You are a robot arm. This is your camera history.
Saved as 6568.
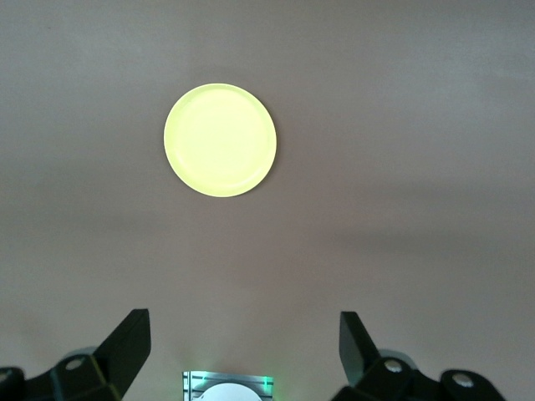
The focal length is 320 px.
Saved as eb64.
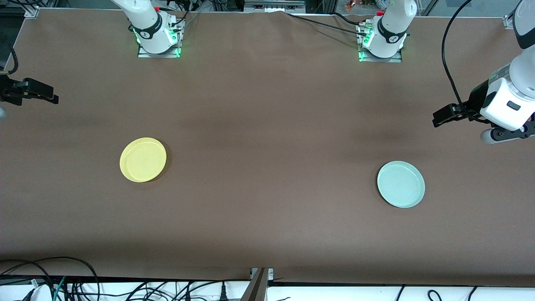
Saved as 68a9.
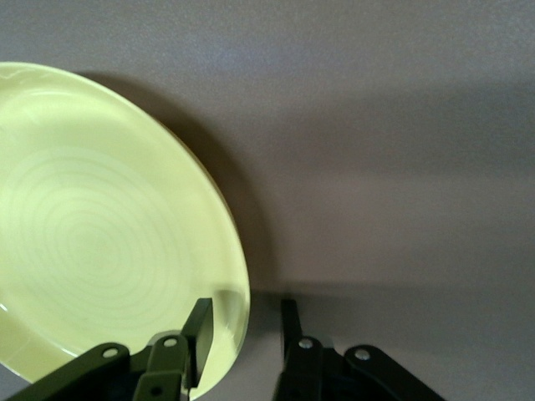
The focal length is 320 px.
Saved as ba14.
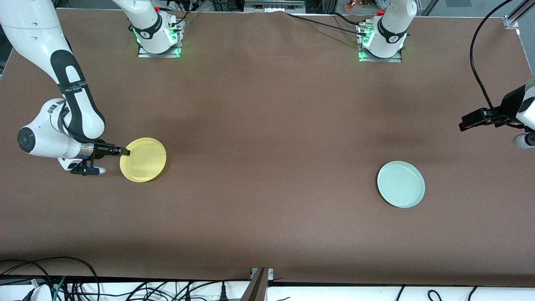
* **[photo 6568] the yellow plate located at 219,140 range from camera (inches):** 21.6
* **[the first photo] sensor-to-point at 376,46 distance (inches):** 19.8
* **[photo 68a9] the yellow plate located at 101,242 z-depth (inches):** 6.6
